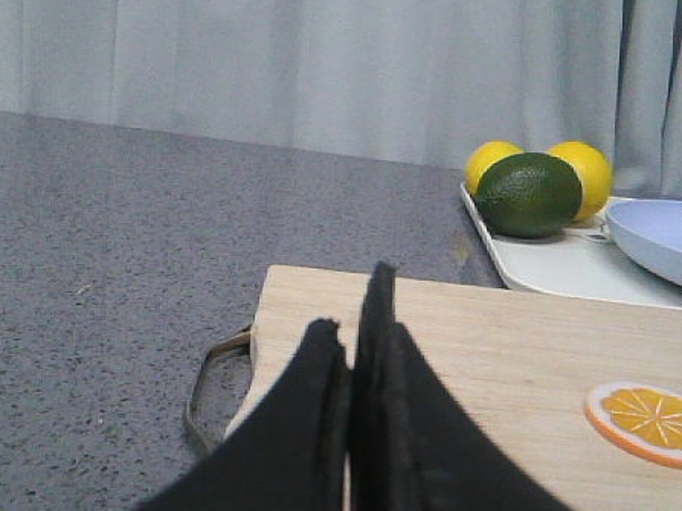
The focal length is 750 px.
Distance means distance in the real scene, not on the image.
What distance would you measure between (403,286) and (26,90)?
0.517 meters

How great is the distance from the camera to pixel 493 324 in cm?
38.6

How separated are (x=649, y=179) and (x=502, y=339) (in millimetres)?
511

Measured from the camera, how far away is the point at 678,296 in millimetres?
495

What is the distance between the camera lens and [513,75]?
759mm

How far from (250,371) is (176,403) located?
0.041 meters

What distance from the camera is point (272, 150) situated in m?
0.770

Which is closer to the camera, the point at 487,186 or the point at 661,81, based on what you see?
the point at 487,186

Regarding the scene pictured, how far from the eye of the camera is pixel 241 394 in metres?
0.325

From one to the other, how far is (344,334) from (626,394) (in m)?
0.127

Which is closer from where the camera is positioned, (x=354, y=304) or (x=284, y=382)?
(x=284, y=382)

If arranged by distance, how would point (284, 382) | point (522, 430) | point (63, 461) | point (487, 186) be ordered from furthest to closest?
point (487, 186) > point (522, 430) > point (63, 461) > point (284, 382)

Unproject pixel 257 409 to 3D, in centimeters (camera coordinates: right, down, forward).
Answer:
(-1.0, 1.8, 9.2)

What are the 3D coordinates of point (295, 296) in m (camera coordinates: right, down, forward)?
(-0.023, 0.021, 0.388)

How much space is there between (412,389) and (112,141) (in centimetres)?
67.6

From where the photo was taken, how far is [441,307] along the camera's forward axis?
39.8 cm

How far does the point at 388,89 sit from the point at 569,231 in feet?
0.835

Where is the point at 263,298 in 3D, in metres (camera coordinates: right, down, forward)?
(-0.039, 0.021, 0.382)

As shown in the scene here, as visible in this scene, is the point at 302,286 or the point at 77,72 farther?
the point at 77,72

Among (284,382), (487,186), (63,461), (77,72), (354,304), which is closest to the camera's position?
(284,382)

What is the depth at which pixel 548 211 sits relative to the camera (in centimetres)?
55.1

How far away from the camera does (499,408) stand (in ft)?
1.017

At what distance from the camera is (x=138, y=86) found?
75.3cm
